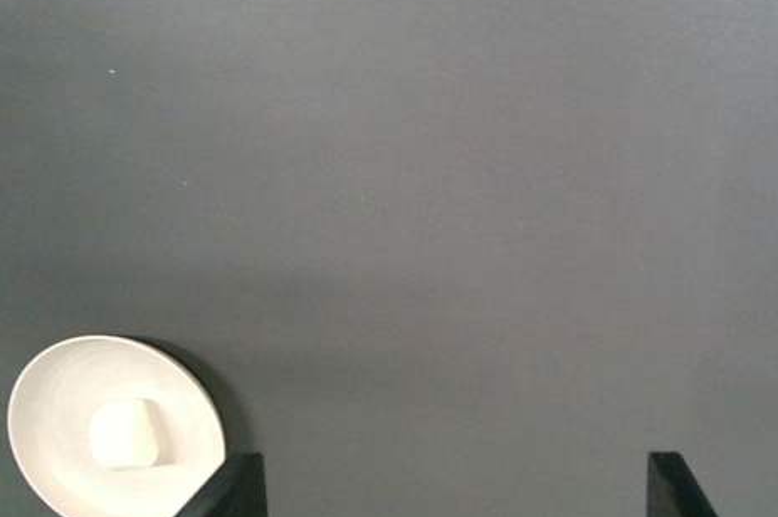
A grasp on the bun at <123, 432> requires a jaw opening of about 6.3cm.
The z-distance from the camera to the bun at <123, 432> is 59.1cm.
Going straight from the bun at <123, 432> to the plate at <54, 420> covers 6.5cm.
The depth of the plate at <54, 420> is 59.2cm.
